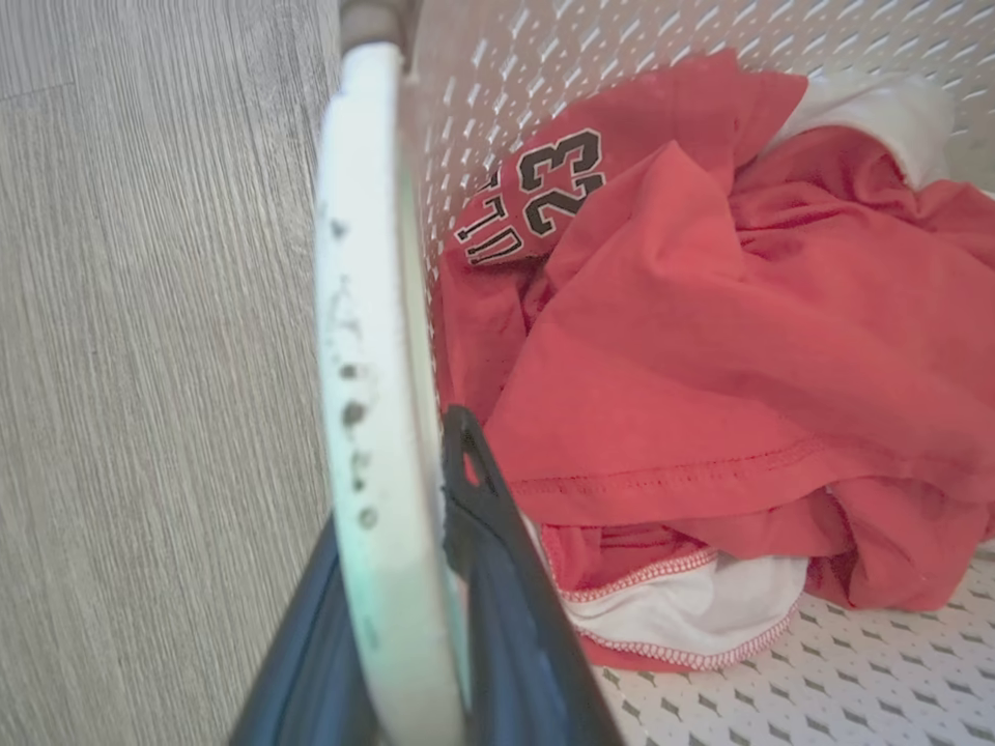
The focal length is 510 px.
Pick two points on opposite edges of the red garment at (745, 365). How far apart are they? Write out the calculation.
Real size ≈ 20.3 cm
Edge pixels: (505, 163), (971, 556)
Size in pixels = √((971 - 505)² + (556 - 163)²) = 610 px
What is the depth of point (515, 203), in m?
0.17
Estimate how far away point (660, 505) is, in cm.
14.8
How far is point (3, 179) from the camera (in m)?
0.24
